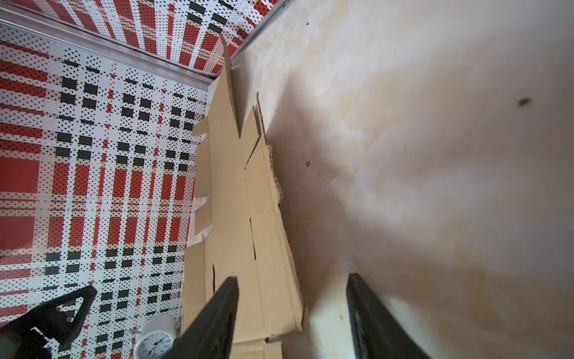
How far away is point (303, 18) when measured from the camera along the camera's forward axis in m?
0.17

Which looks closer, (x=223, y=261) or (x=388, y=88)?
(x=388, y=88)

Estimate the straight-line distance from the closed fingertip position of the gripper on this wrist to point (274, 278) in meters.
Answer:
0.07

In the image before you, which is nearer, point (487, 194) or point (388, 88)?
point (487, 194)

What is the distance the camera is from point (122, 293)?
1.785 feet

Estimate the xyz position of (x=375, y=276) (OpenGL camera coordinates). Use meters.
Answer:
(0.038, -0.042, -0.089)

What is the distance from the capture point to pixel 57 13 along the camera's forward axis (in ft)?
1.25

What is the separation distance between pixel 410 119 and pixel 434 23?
36mm

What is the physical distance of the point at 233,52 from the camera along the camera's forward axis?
16.41 inches

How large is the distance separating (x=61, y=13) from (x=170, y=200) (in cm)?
41.2

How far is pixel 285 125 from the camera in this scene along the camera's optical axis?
170 millimetres

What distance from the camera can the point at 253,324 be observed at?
0.580ft

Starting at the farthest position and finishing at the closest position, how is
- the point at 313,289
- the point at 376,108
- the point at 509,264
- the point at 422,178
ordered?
the point at 313,289
the point at 376,108
the point at 422,178
the point at 509,264

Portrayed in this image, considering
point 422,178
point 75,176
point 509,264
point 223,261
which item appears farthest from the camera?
point 75,176

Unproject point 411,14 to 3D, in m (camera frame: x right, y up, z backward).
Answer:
(0.053, 0.066, -0.089)

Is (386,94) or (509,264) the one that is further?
(386,94)

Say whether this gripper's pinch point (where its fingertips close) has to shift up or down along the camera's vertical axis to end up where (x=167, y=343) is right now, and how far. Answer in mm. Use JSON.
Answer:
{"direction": "down", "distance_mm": 326}

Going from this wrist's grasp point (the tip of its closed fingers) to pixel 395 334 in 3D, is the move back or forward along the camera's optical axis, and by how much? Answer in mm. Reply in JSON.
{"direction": "back", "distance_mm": 27}

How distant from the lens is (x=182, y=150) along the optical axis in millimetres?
575

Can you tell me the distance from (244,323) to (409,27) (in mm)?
241

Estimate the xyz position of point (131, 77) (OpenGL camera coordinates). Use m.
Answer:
(-0.392, 0.224, -0.493)

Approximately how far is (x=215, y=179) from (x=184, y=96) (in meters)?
0.34

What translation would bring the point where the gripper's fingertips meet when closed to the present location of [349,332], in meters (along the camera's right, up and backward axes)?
(0.029, -0.021, -0.003)

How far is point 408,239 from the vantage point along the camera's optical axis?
8.0 cm

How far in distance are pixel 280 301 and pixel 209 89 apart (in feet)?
1.65

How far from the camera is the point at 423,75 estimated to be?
0.268 ft

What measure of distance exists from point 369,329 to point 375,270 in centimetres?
2.1
